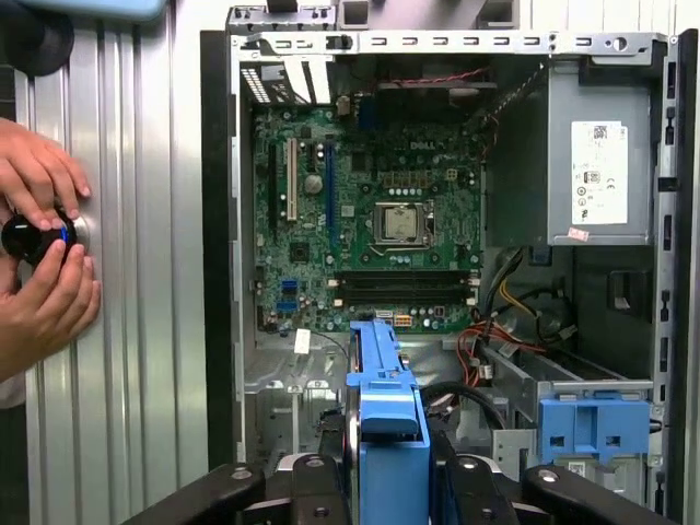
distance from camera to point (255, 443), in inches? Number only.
18.4

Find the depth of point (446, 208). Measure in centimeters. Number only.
47.0

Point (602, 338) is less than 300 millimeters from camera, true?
Nope

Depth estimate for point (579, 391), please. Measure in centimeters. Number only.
33.2

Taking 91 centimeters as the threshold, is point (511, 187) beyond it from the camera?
Nope

